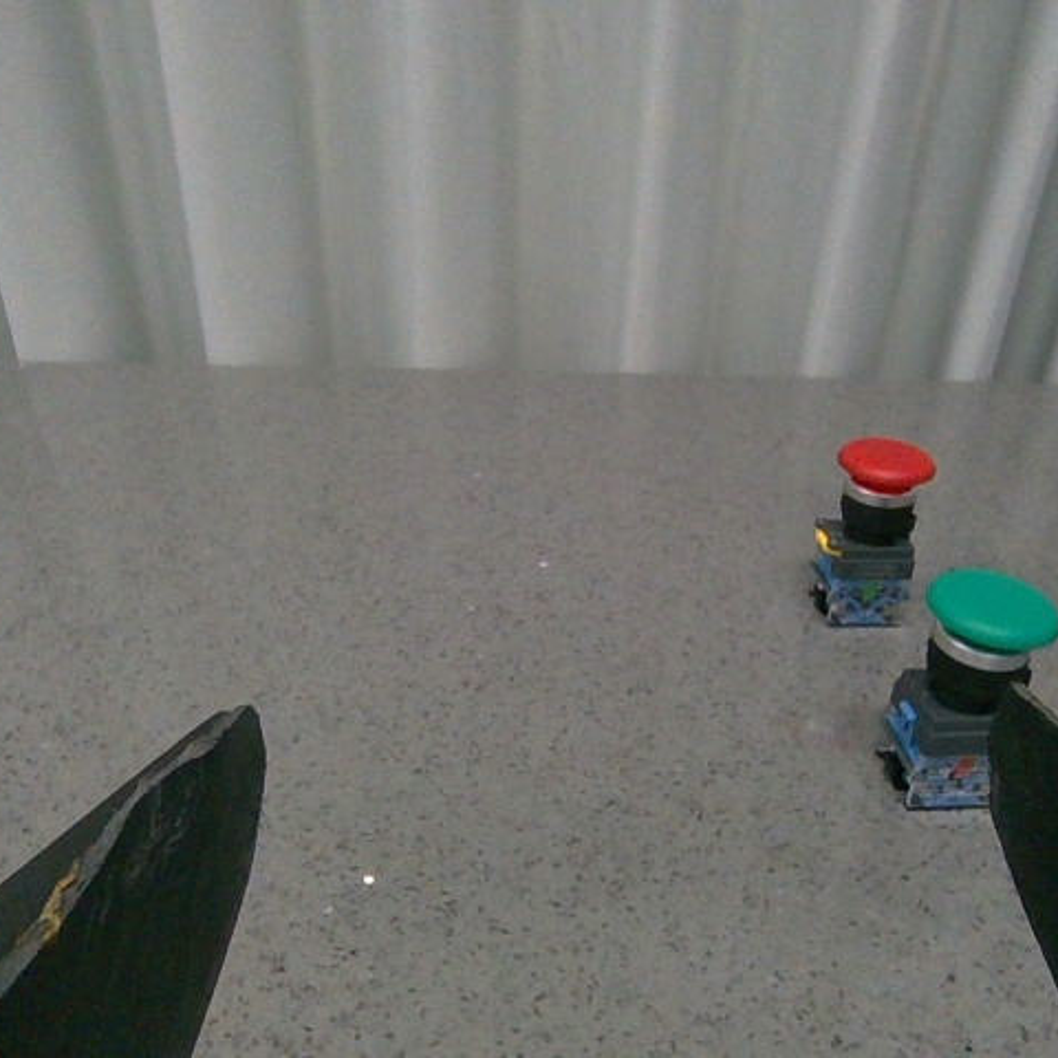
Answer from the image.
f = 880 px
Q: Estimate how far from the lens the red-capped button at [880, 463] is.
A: Its depth is about 0.357 metres.
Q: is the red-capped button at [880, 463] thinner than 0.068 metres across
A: Yes.
